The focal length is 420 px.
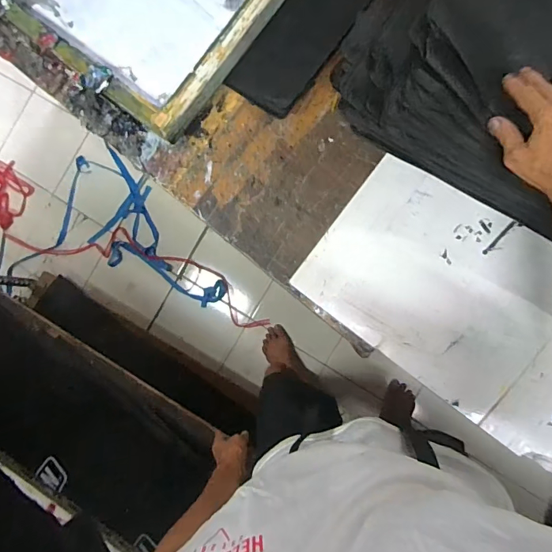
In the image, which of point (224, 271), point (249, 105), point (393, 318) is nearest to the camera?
point (393, 318)

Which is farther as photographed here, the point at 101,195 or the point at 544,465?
the point at 101,195

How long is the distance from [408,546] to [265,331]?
1124 mm

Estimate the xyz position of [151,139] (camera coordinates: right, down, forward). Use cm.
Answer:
(-20.0, -21.9, 67.1)

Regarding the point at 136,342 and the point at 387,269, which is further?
the point at 136,342

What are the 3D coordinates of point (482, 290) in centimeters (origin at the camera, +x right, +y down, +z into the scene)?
(28.5, 2.0, 58.1)

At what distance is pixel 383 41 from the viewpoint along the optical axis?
0.53 m

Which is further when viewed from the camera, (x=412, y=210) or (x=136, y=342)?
(x=136, y=342)

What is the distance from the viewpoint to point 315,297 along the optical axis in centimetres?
61.9

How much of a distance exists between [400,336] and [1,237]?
1.56 metres

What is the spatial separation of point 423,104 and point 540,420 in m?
0.44

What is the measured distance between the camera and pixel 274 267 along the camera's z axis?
2.078 feet

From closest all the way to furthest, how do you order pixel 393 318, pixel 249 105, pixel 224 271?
pixel 393 318 → pixel 249 105 → pixel 224 271

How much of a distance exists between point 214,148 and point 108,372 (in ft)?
2.08

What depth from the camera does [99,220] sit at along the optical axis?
1502 millimetres

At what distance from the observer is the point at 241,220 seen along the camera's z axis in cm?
64.2

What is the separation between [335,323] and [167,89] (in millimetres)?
455

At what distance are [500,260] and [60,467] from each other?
98.5 cm

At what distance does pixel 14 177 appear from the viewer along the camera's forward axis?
1.55 m

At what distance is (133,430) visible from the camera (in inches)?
37.99

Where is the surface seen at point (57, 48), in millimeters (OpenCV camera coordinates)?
(-343, -357, 655)

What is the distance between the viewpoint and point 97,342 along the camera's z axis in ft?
4.79

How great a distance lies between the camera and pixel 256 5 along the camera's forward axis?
0.62 m
